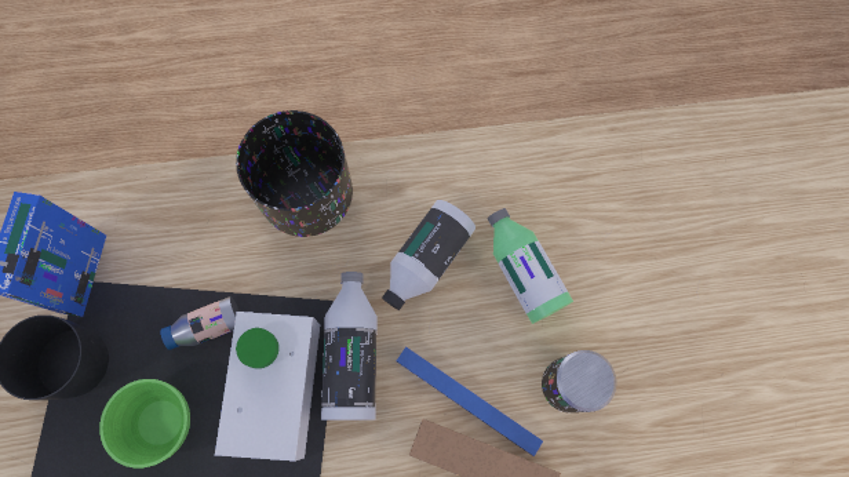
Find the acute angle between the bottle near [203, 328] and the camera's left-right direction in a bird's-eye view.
22 deg
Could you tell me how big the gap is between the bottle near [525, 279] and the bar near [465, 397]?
12cm
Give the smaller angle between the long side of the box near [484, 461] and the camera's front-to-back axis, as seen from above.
72 deg
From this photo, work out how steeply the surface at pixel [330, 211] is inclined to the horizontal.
90 deg
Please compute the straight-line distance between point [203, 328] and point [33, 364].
23cm
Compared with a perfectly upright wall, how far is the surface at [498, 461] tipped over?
90 deg
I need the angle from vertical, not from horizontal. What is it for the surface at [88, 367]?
3 deg
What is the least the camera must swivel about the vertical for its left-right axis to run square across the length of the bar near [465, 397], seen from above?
59 deg
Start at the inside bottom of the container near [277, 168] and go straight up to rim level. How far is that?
13cm
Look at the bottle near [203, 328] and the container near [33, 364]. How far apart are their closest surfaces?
8cm
